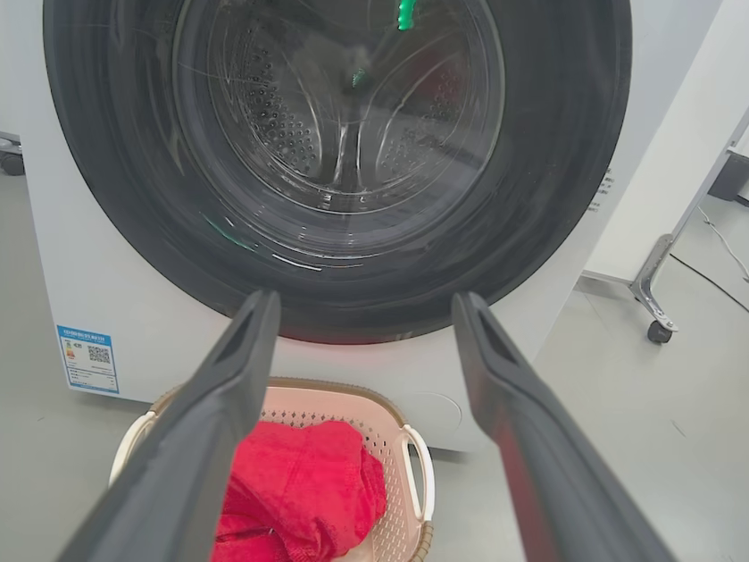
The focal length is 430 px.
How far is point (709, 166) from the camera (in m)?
1.01
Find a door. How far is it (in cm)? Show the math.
Position in the image: (561, 97)
Endpoints: (63, 131), (619, 131)
Span in pixels = 619 - 63 = 556 px
Actual span ≈ 47.4 cm
Depth = focal length * actual span / span in pixels = 430 * 47.4 / 556 = 36.7 cm
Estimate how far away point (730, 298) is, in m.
1.54
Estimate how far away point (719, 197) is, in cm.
262.1
